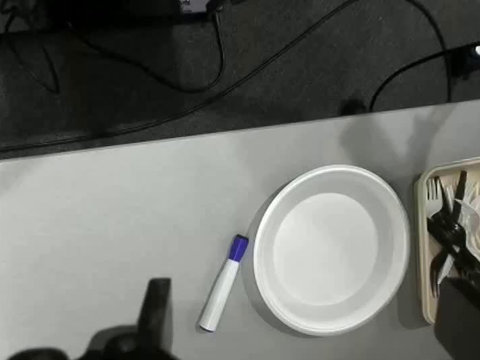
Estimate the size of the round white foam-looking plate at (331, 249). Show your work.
True size ≈ 22.6 cm
Opposite edges: (325, 166), (335, 333)
Apparent size = √((335 - 325)² + (333 - 166)²) = 167 px
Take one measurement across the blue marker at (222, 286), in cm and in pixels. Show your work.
True size ≈ 12.9 cm
Opposite edges: (205, 330), (243, 236)
Apparent size = √((243 - 205)² + (330 - 236)²) = 101 px
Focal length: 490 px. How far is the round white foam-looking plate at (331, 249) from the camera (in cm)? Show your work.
Depth = focal length × true size / apparent size = 490 × 22.6 / 167 = 66.3 cm
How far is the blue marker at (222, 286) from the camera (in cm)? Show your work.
Depth = focal length × true size / apparent size = 490 × 12.9 / 101 = 62.6 cm
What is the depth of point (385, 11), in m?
1.405
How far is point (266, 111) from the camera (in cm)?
136.8
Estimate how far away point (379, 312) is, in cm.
70.4
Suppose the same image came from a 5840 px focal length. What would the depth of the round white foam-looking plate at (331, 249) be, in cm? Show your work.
Depth = focal length × true size / apparent size = 5840 × 22.6 / 167 = 790.3 cm
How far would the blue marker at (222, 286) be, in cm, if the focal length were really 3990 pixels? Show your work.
Depth = focal length × true size / apparent size = 3990 × 12.9 / 101 = 509.6 cm
